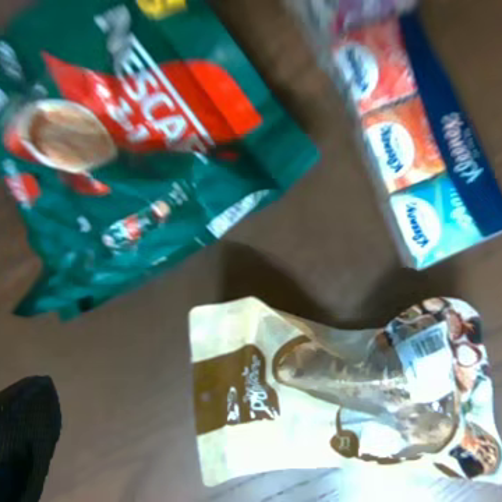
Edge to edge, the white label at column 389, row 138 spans 1 inch.
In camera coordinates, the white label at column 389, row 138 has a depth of 11 inches.
